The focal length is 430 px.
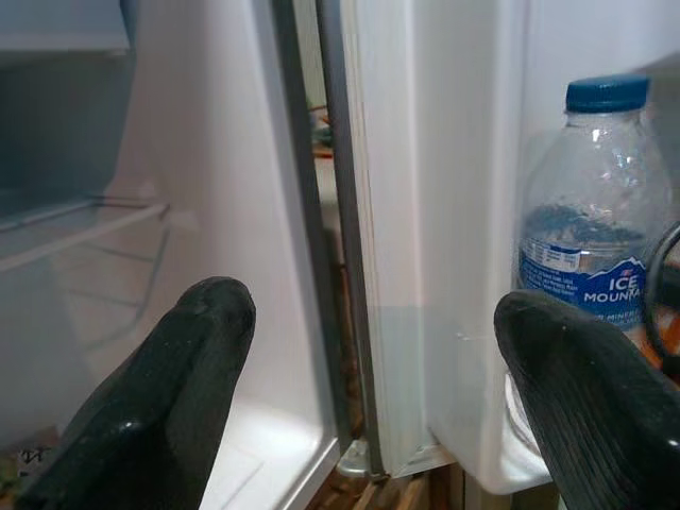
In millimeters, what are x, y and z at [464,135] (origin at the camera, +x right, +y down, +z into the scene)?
(51, -51, 183)

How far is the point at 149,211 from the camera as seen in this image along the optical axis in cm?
31.8

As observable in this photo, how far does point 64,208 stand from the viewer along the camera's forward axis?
0.34m

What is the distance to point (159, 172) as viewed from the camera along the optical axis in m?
0.31

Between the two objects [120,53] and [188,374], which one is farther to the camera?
[120,53]

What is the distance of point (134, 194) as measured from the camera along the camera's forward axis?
33.1 cm

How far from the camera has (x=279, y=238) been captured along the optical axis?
0.901ft

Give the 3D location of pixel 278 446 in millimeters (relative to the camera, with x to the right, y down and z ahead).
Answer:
(-51, 146, 330)

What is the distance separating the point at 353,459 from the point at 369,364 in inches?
4.29

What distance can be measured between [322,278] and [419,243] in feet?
0.27

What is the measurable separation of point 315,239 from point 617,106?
0.17m

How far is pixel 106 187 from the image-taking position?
1.131ft

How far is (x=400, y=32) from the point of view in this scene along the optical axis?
0.19 meters

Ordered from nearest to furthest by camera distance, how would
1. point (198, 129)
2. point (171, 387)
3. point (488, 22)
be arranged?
point (171, 387), point (488, 22), point (198, 129)

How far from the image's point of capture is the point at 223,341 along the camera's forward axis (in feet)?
0.26

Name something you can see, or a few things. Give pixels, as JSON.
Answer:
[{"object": "water bottle", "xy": [589, 255]}]

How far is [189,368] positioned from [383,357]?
8.74 inches

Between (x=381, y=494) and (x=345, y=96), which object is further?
(x=381, y=494)
